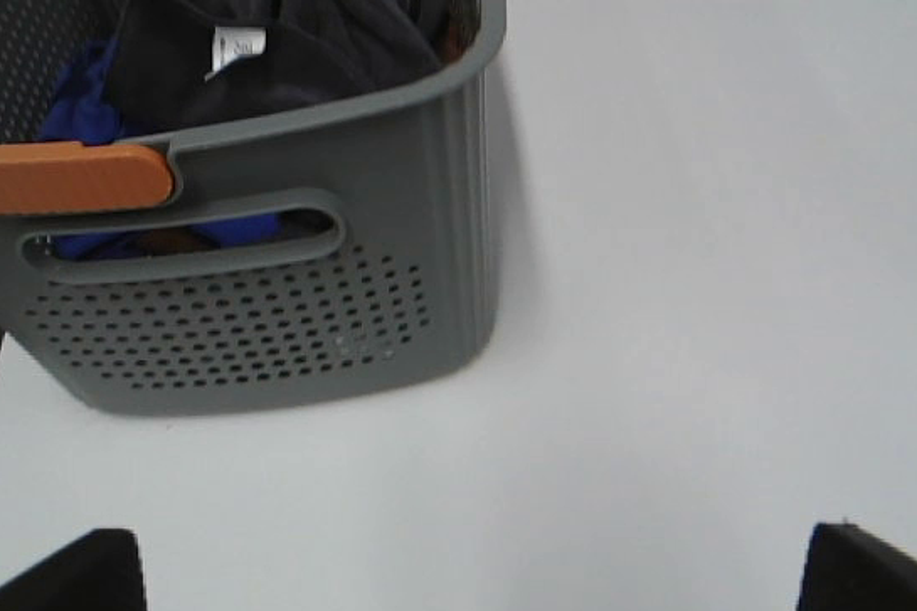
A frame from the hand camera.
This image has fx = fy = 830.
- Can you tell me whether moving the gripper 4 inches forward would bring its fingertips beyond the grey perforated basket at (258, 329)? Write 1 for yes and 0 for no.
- 0
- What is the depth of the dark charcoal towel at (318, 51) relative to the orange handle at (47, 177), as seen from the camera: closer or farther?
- Farther.
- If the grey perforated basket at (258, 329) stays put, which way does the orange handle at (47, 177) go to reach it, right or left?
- Right.
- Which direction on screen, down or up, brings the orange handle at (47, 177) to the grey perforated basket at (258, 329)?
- Down.
